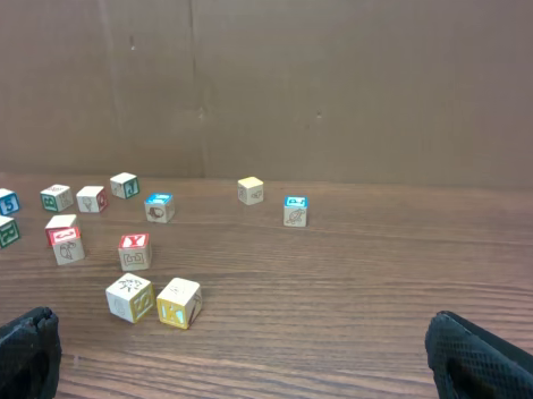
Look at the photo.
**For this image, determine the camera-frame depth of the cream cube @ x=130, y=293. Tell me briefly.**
It's 33.5 cm away.

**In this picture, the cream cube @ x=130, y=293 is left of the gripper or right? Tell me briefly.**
The answer is left.

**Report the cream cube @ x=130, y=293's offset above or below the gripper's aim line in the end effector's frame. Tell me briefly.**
Go 15.1 cm down.

